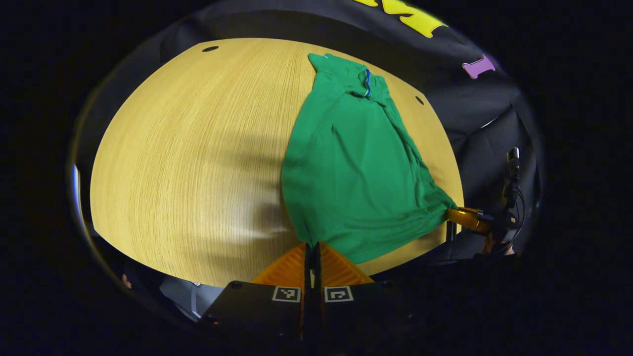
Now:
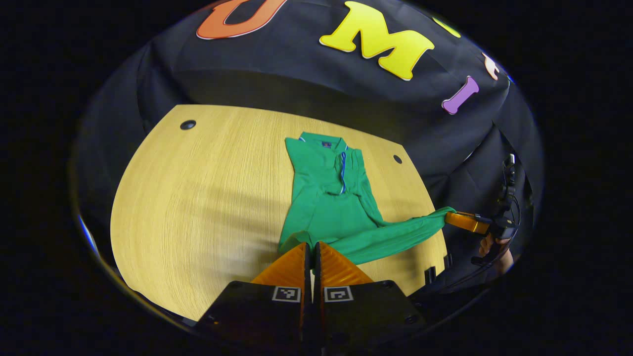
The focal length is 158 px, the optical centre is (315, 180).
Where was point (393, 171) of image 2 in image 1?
[416, 109]
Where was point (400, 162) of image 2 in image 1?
[422, 104]
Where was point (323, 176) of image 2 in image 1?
[347, 79]
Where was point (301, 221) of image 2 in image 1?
[322, 108]
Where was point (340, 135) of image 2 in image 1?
[363, 64]
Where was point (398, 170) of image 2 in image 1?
[420, 110]
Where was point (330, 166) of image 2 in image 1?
[353, 76]
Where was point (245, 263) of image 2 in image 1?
[241, 144]
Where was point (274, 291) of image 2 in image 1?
on the gripper
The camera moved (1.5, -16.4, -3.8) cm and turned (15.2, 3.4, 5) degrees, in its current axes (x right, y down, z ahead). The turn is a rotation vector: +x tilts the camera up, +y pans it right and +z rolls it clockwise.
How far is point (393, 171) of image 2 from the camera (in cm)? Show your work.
Same point in image 1: (416, 109)
Lens distortion: too large to triangulate
Depth by eye ≈ 54.9 cm
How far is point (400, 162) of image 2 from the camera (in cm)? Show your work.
Same point in image 1: (422, 104)
Lens distortion: too large to triangulate
Depth by eye ≈ 62.1 cm
